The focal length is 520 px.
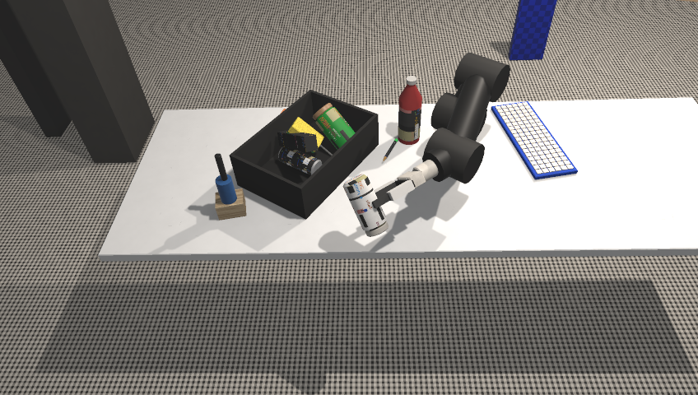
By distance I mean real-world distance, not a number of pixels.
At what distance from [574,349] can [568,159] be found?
2.356 ft

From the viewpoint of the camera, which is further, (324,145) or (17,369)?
(17,369)

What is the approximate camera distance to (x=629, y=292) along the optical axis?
6.494 ft

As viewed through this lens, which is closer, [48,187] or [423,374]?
[423,374]

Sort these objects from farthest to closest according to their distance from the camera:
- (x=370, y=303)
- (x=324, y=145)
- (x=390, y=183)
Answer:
(x=370, y=303), (x=324, y=145), (x=390, y=183)

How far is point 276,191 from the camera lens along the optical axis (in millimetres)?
1445

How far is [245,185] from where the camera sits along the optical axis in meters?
1.528

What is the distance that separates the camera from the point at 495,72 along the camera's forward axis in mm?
1418

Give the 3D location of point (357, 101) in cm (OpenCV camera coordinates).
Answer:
(4.9, -54.1, 293.2)

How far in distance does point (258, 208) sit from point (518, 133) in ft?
2.774

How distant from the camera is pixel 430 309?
196.5cm

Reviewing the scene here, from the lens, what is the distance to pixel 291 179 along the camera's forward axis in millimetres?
1559

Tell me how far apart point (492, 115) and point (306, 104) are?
622 mm

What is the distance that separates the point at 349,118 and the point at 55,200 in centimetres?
164.9

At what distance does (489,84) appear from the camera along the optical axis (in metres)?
1.424

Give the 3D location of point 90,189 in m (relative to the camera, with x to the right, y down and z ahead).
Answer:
(-1.251, -0.038, 2.518)

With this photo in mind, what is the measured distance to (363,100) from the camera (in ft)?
9.629
